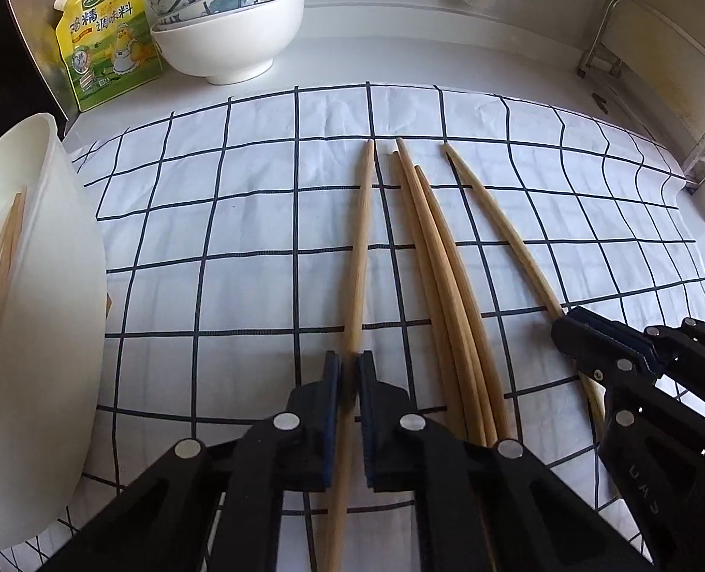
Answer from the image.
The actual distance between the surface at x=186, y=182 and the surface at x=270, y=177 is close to 5.4cm.
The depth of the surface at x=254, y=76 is 22.6cm.
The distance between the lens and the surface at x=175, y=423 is 11.3cm.
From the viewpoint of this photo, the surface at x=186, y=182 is 16.6cm away.
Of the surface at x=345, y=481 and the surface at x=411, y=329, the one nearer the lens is the surface at x=345, y=481.
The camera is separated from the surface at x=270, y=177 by 16.7cm.
